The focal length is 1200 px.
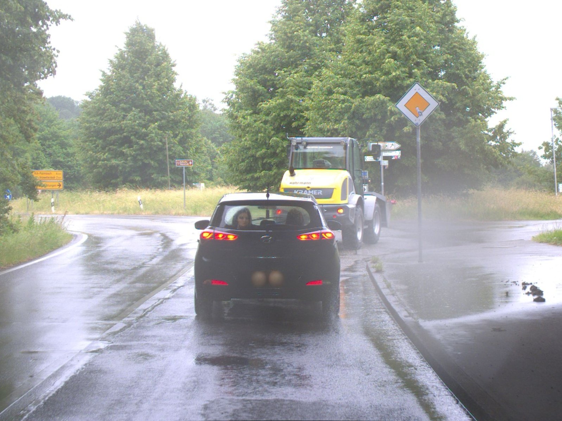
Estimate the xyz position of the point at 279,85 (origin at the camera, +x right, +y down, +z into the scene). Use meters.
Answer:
(-0.07, -6.40, 61.93)

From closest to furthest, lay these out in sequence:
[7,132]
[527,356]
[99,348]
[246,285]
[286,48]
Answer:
1. [527,356]
2. [99,348]
3. [246,285]
4. [7,132]
5. [286,48]

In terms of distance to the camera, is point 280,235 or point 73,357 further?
point 280,235

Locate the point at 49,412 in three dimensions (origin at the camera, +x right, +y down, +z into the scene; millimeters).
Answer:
(-1547, 1340, 8059)

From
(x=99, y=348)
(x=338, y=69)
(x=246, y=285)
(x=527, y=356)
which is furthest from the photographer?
(x=338, y=69)

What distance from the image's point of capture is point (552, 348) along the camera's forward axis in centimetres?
1039

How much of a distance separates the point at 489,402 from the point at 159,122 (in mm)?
69695

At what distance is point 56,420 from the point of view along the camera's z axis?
312 inches

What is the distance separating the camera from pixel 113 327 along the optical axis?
1292cm

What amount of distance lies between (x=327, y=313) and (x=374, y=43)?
1594 inches

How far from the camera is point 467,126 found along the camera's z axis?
166ft

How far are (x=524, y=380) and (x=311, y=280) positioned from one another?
4.65 metres

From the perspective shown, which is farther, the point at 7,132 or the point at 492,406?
the point at 7,132

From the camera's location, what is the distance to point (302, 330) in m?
13.3

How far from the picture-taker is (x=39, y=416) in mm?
7914

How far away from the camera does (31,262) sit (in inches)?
921

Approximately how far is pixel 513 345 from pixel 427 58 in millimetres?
40513

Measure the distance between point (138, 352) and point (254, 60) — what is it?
51.5 meters

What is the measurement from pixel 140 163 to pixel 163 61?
6908mm

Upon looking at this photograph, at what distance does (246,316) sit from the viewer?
528 inches

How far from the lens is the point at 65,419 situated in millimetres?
7918

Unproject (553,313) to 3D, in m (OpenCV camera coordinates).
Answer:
(2.94, 1.11, 12.99)

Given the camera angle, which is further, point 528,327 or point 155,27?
point 155,27
